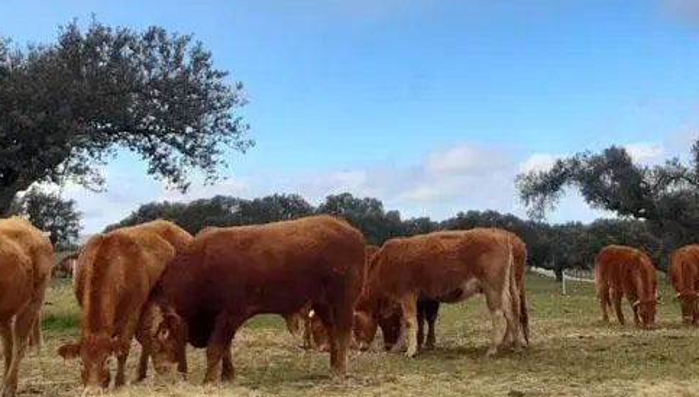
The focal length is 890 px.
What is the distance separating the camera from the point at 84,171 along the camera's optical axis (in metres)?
26.8

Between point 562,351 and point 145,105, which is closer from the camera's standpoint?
point 562,351

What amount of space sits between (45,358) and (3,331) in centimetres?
420

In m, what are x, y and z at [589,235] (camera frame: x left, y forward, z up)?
(-19.31, 72.24, -2.90)

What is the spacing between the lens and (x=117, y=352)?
11036 mm

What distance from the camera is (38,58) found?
80.0ft

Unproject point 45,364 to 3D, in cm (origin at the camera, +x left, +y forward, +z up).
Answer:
(484, 1429, -262)

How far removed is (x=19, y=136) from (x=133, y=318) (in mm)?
13613

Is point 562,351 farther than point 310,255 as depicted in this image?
Yes

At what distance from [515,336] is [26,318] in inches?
334

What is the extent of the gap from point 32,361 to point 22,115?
992 cm

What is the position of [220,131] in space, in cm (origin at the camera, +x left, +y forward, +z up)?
(400, 2742, 210)

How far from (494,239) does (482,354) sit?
84.2 inches

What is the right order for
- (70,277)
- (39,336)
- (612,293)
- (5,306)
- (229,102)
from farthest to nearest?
(70,277), (229,102), (612,293), (39,336), (5,306)

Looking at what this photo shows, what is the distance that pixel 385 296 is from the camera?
1644cm

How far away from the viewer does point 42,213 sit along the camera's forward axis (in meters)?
74.3

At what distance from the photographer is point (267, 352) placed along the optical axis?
16470mm

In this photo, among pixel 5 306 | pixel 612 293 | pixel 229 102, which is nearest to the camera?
pixel 5 306

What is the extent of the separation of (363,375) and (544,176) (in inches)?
1564

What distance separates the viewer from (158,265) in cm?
1237

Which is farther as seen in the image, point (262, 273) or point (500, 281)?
point (500, 281)

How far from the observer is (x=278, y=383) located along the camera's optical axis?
1212cm

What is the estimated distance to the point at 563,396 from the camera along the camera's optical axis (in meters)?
10.1
